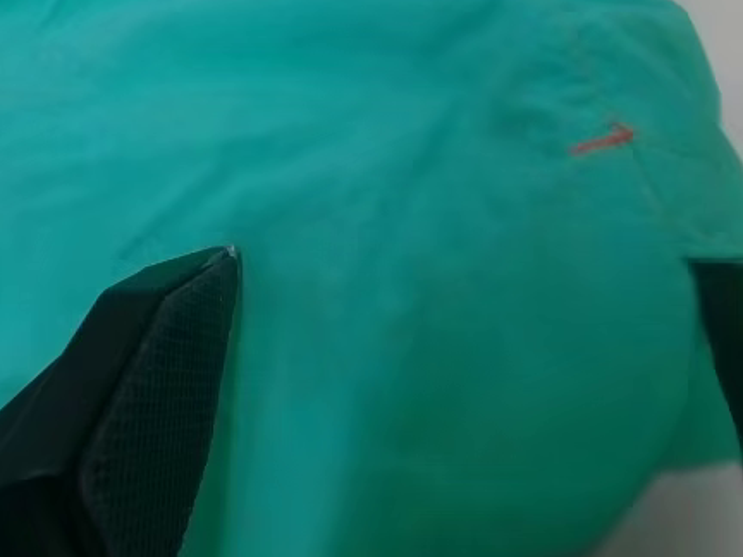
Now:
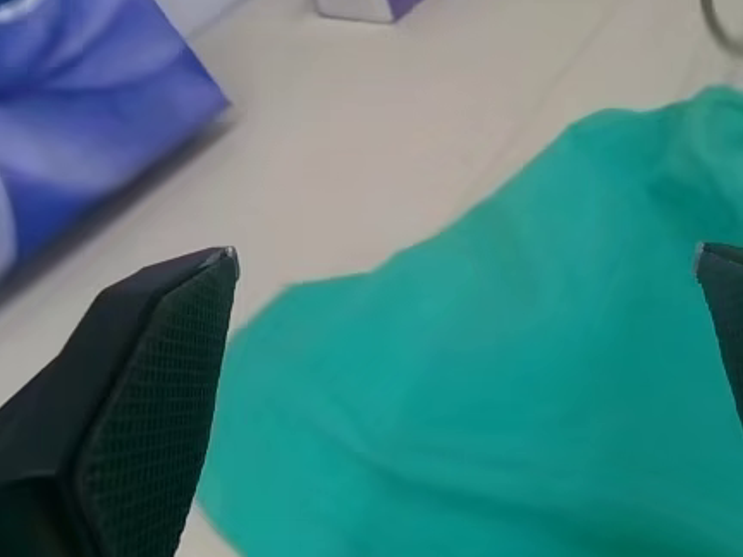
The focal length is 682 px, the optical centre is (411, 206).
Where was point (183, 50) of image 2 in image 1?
out of view
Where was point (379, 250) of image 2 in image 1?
out of view
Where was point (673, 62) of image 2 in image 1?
out of view
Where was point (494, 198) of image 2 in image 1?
out of view
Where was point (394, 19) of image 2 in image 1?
out of view
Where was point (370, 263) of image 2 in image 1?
out of view
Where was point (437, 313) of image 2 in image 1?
out of view
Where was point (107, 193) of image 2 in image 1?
out of view
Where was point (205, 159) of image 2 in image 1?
out of view
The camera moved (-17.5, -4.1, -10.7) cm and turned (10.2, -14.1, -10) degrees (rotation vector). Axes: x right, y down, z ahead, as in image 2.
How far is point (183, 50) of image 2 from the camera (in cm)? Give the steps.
Same point in image 1: out of view, so can't triangulate
Depth ≈ 46.1 cm
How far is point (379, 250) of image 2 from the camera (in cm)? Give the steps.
Same point in image 1: out of view, so can't triangulate
Depth ≈ 35.4 cm
